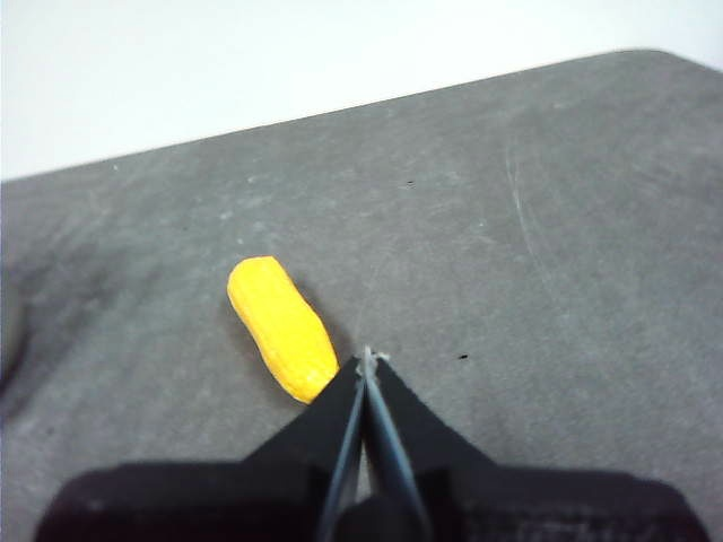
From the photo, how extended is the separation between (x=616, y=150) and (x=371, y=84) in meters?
0.370

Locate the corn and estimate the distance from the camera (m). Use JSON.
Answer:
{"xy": [280, 325], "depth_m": 0.288}

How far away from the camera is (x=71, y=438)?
298 millimetres

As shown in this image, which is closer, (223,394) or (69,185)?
(223,394)

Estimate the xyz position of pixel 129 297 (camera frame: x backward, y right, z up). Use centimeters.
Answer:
(-41.5, -19.6, -2.3)

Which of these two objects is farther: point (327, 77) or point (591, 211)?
point (327, 77)

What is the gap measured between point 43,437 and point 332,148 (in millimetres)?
420

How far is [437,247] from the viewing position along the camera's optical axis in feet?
1.283

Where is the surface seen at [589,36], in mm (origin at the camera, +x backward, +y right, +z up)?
(-703, 300, 320)

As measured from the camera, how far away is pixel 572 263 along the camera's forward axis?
344mm

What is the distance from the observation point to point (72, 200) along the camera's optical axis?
2.077 ft

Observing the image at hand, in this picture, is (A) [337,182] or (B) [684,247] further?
(A) [337,182]

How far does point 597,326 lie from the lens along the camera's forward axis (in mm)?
292

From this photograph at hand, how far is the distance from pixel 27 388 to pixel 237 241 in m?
0.194

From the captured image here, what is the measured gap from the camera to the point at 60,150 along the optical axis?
738 mm

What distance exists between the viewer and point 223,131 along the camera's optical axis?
0.740 meters

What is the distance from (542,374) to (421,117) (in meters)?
0.444

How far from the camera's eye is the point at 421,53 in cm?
70.0
